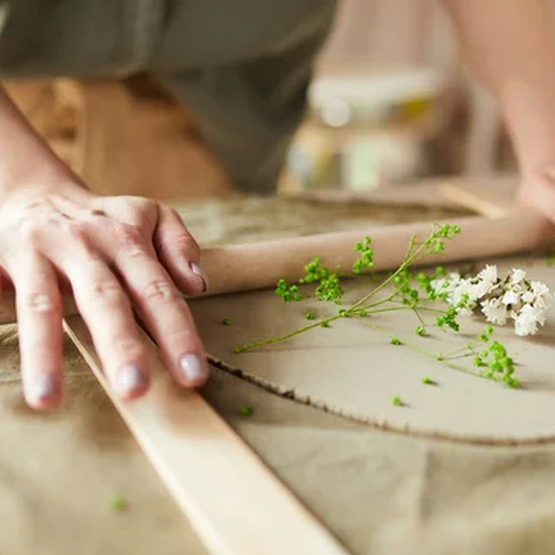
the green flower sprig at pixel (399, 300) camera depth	59 cm
